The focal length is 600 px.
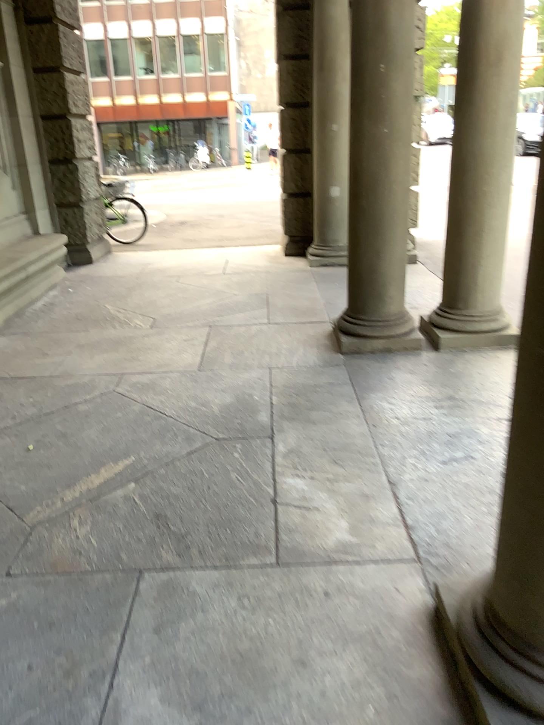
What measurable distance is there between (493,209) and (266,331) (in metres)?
1.83

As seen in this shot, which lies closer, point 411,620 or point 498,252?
point 411,620

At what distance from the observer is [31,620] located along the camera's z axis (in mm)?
1965

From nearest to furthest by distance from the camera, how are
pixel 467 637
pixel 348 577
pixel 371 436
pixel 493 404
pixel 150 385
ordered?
pixel 467 637 < pixel 348 577 < pixel 371 436 < pixel 493 404 < pixel 150 385

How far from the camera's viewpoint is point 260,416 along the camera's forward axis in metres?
3.34

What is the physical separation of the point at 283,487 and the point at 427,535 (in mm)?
663

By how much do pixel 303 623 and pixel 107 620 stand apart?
2.06 ft

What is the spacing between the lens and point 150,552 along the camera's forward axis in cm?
227

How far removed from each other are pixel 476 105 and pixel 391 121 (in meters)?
0.56

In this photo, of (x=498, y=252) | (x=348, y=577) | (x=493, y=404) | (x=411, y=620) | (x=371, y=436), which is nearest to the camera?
(x=411, y=620)

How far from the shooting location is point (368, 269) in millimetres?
4125

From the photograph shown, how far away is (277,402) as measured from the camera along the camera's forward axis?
351cm

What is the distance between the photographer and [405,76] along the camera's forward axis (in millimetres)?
3686

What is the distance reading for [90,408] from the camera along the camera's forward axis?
3510 mm

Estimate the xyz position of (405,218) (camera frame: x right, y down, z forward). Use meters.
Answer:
(0.90, -0.92, 4.05)

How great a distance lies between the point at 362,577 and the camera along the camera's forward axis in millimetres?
2104

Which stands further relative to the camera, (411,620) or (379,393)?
(379,393)

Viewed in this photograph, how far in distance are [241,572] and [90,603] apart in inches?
20.3

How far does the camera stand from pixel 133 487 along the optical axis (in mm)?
2703

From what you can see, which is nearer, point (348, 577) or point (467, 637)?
point (467, 637)

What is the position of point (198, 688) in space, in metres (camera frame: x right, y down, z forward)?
(-0.20, 0.94, 1.70)

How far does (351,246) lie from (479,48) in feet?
4.67

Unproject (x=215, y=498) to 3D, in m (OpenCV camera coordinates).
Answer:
(-0.24, 0.62, 2.60)
